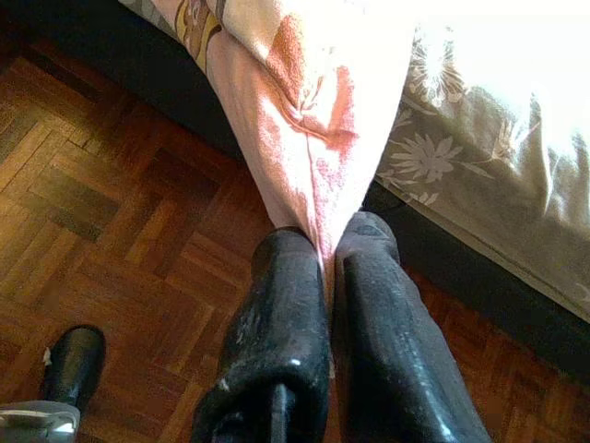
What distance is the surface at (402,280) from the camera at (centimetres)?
6.7
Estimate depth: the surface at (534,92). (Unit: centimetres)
45.3
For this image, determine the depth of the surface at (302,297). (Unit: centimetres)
6.1
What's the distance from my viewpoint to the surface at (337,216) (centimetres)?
8.2
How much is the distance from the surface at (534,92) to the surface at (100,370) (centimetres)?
76.1
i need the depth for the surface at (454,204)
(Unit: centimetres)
54.9
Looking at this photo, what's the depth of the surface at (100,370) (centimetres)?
61.4
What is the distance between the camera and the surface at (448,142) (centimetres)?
45.5
